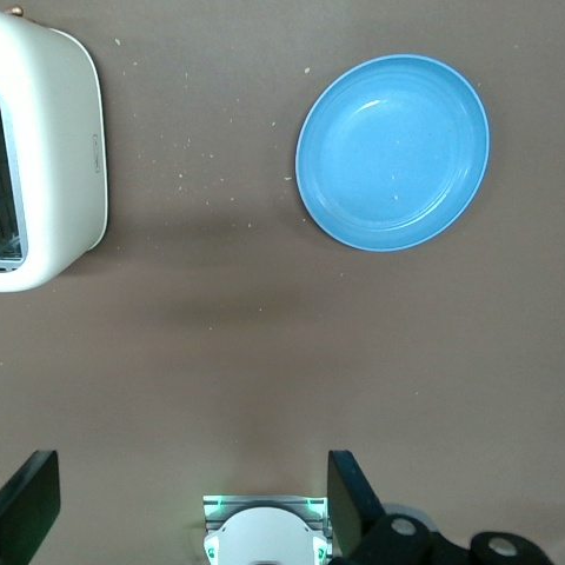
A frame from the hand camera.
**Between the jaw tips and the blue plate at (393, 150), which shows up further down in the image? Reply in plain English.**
The jaw tips are further down in the image.

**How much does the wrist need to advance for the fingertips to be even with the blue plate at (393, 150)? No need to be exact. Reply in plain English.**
The along-axis distance from the fingertips to the blue plate at (393, 150) works out to 34 centimetres.

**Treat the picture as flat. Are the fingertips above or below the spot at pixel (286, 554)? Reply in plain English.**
The fingertips appear above the spot at pixel (286, 554) in the picture.

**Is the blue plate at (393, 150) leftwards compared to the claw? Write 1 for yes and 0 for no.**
0

